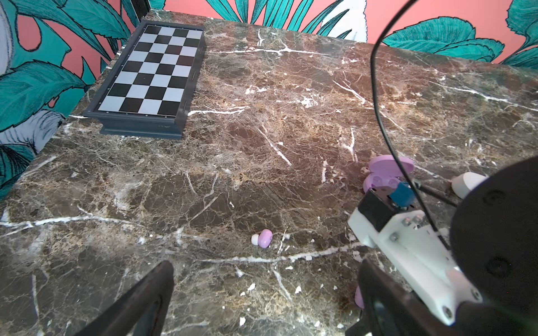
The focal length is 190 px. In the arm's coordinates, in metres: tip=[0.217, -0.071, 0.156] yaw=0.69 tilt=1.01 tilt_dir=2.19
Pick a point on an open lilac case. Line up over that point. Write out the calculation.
Open lilac case: at (387, 174)
Going straight down, the gripper lands at: (247, 278)
Gap right in the image ≈ 0.205 m
Gap up in the image ≈ 0.125 m
Image right, in the arm's axes = (cos(yaw), sin(yaw)) = (cos(0.69), sin(0.69)) = (0.771, 0.637)
Image up, in the arm's axes = (-sin(yaw), cos(yaw)) = (-0.637, 0.771)
Move = gap right · image right + gap up · image up = 0.205 · (0.771, 0.637) + 0.125 · (-0.637, 0.771) = (0.078, 0.227) m
Goal = tip + move = (0.217, -0.071) + (0.078, 0.227) = (0.295, 0.156) m
Length of the move = √(0.078² + 0.227²) = 0.240 m
Lined up to begin with (within 0.02 m)? 0.240 ≥ 0.02, so no
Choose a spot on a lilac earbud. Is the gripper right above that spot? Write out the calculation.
Lilac earbud: at (262, 238)
Going straight down, the gripper lands at: (247, 278)
Gap right in the image ≈ 0.016 m
Gap up in the image ≈ 0.040 m
Image right, in the arm's axes = (cos(yaw), sin(yaw)) = (cos(0.69), sin(0.69)) = (0.771, 0.637)
Image up, in the arm's axes = (-sin(yaw), cos(yaw)) = (-0.637, 0.771)
Move = gap right · image right + gap up · image up = 0.016 · (0.771, 0.637) + 0.040 · (-0.637, 0.771) = (-0.013, 0.041) m
Goal = tip + move = (0.217, -0.071) + (-0.013, 0.041) = (0.204, -0.030) m
Length of the move = √((-0.013)² + 0.041²) = 0.043 m
Lined up (within 0.02 m)? 0.043 ≥ 0.02, so no
